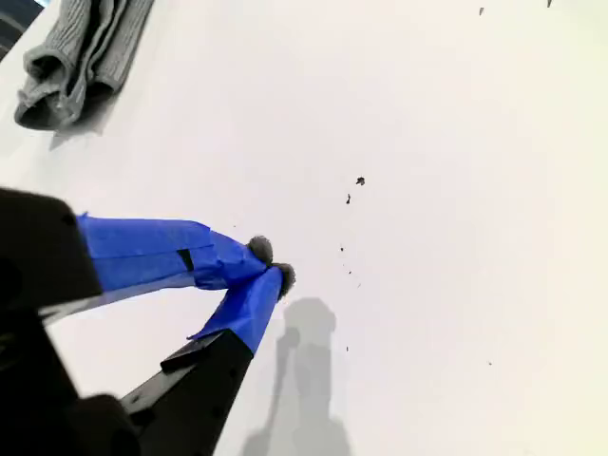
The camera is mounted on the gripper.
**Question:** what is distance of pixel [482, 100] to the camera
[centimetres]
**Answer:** 15.5 centimetres

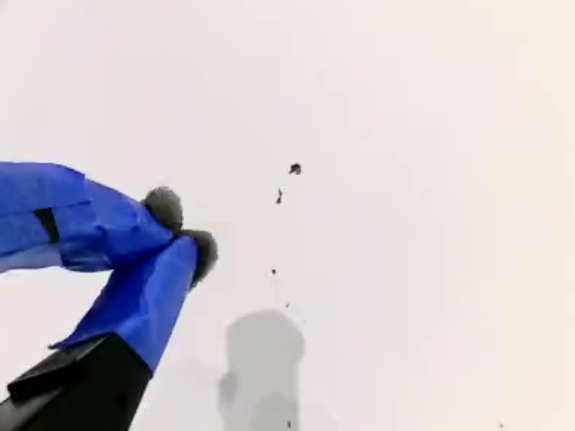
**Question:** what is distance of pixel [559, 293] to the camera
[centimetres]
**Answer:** 13.6 centimetres

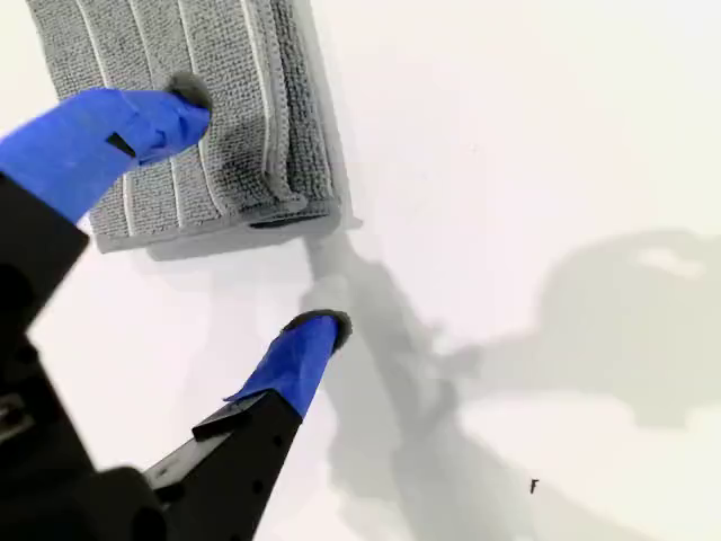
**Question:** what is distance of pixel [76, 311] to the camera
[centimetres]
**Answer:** 23.6 centimetres

